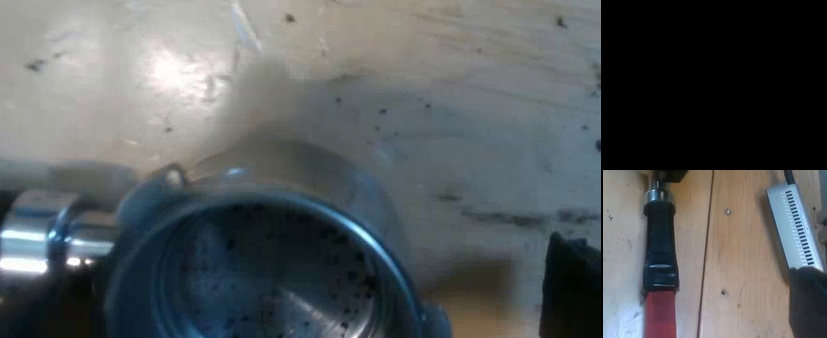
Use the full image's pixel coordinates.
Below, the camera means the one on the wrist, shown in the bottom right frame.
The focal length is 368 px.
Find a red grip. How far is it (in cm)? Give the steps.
Pixel: (661, 325)
Edge pixels: (645, 320), (675, 320)
Span in pixels = 675 - 645 = 30 px
Actual span ≈ 2.2 cm
Depth = focal length × actual span / span in pixels = 368 × 2.2 / 30 = 27.0 cm
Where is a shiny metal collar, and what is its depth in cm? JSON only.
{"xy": [658, 194], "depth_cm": 29.0}
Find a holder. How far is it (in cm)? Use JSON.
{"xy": [661, 240], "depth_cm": 27.5}
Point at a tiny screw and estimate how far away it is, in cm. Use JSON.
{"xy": [728, 211], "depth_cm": 32.1}
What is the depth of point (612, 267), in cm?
28.5
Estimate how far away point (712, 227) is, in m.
0.312
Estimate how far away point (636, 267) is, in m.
0.288
